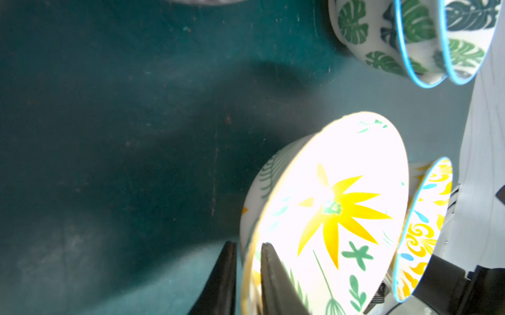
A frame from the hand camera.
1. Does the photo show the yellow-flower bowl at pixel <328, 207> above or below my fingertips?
Above.
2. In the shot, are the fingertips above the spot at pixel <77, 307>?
Yes.
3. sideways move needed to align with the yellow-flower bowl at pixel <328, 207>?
Right: 0.062 m.
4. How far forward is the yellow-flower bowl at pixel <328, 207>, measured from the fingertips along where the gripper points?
0.046 m.
